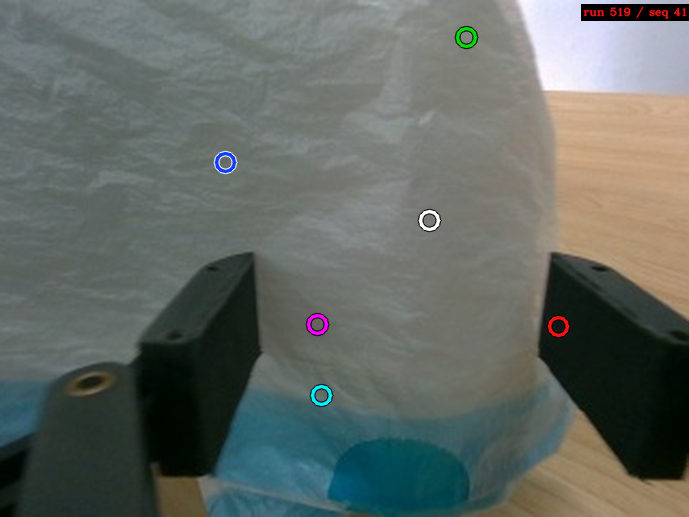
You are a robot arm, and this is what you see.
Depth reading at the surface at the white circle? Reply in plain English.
The image puts the surface at the white circle at a depth of 10.0 centimeters.
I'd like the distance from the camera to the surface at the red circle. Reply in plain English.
The surface at the red circle is at a depth of 9.2 centimeters.
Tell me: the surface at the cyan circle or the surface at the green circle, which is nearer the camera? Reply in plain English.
Of the surface at the cyan circle and the surface at the green circle, nearest the camera position is the surface at the green circle.
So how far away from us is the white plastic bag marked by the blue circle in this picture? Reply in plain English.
The white plastic bag marked by the blue circle appears at a camera distance of 11.2 centimeters.
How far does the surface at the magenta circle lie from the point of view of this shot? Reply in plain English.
From the look of it, the surface at the magenta circle is 11.7 centimeters from the camera.
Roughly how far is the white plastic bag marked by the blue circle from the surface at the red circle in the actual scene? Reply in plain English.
Going straight from the white plastic bag marked by the blue circle to the surface at the red circle covers 8.2 centimeters.
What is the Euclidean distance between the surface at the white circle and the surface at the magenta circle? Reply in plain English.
The segment joining the surface at the white circle and the surface at the magenta circle has a length of 3.9 centimeters.
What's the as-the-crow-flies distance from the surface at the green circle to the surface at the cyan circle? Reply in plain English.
In the real scene, the surface at the green circle and the surface at the cyan circle are separated by 9.2 centimeters, point to point.
